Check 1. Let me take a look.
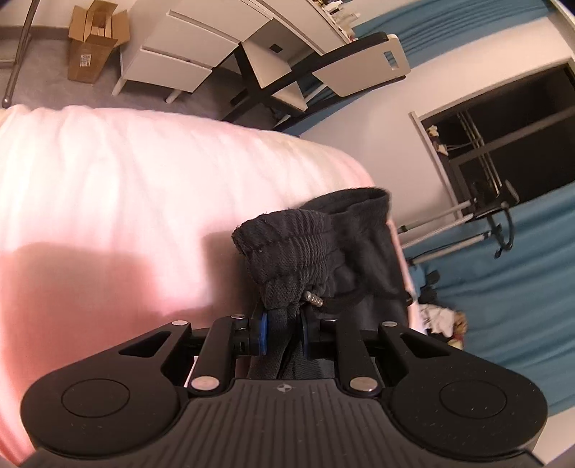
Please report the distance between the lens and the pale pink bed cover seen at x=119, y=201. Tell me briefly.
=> Estimated at 0.148 meters.
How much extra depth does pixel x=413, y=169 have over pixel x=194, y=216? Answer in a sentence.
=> It's 1.224 meters farther away.
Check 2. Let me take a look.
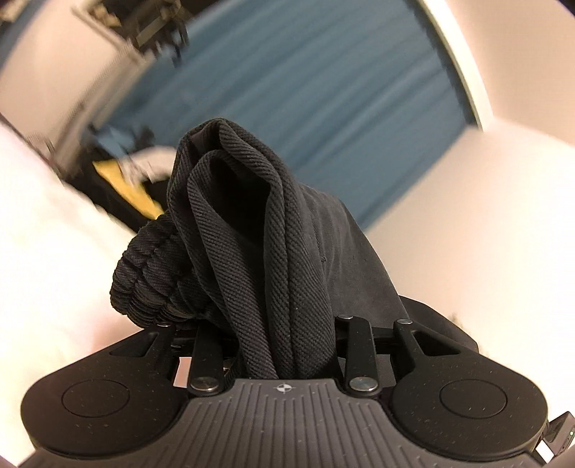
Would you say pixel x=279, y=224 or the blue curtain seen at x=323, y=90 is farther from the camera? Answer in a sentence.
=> The more distant is the blue curtain seen at x=323, y=90.
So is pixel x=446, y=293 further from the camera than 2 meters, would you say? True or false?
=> false
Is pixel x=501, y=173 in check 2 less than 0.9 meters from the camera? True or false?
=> false
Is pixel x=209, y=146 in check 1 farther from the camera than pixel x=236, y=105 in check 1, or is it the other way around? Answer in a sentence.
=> Pixel x=236, y=105 in check 1, it's more distant.
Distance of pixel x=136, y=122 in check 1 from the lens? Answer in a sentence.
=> It's about 0.188 meters away.
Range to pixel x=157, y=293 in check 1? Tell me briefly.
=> 0.150 meters, roughly.
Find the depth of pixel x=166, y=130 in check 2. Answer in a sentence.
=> I'd estimate 1.207 meters.
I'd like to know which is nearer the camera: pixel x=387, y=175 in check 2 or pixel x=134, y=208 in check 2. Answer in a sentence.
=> Pixel x=134, y=208 in check 2 is nearer the lens.
